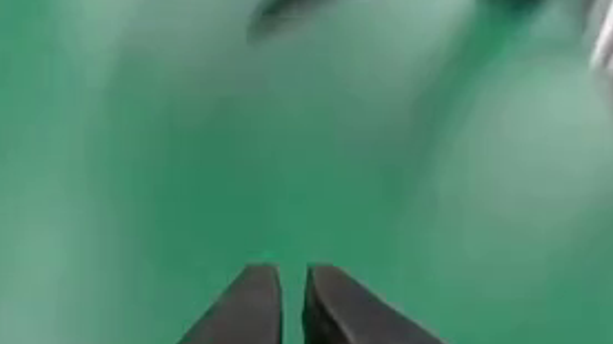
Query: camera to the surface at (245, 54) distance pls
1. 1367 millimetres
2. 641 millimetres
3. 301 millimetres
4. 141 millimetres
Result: 3
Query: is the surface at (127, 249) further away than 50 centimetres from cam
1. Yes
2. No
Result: 2
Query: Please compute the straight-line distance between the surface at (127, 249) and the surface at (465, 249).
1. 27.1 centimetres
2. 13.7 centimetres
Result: 2
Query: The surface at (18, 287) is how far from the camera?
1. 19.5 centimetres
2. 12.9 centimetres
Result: 1
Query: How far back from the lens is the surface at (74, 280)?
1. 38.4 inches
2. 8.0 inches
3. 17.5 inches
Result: 2
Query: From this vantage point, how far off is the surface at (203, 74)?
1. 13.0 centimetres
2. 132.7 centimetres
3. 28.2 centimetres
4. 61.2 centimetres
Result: 3
